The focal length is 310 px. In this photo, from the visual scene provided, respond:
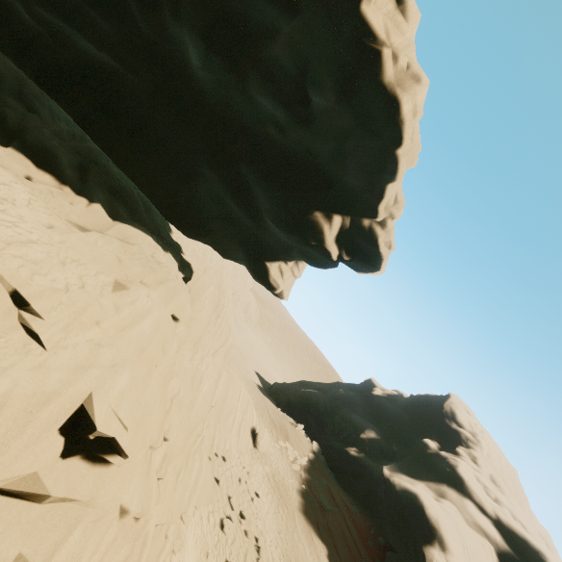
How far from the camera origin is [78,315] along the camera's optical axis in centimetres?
580

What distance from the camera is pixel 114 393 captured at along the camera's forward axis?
5.53 meters

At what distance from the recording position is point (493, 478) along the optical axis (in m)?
33.4

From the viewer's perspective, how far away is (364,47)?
6.13 meters

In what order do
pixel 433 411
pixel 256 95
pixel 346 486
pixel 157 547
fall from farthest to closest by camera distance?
pixel 433 411
pixel 346 486
pixel 157 547
pixel 256 95

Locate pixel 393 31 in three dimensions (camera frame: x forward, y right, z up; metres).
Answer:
(6.09, 2.20, 4.88)

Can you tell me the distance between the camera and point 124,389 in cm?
585

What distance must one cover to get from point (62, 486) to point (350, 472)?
3356 cm

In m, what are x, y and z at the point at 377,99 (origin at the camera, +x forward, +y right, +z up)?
(6.88, 2.15, 4.02)

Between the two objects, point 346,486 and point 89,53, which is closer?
point 89,53

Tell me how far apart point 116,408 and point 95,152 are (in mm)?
10395

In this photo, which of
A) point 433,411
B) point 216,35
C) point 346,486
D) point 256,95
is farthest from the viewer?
point 433,411

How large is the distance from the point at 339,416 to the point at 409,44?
40.9m

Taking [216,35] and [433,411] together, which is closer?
[216,35]

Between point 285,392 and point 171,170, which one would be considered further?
point 285,392

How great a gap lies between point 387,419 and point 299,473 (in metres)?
19.5

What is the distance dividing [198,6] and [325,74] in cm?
319

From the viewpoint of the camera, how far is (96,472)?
563cm

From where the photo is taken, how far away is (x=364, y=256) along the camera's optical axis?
40.6 ft

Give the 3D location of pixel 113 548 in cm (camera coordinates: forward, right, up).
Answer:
(572, -315, -502)

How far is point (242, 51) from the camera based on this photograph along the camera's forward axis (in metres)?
7.38

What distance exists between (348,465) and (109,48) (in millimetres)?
37111

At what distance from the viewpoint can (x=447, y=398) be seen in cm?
4389
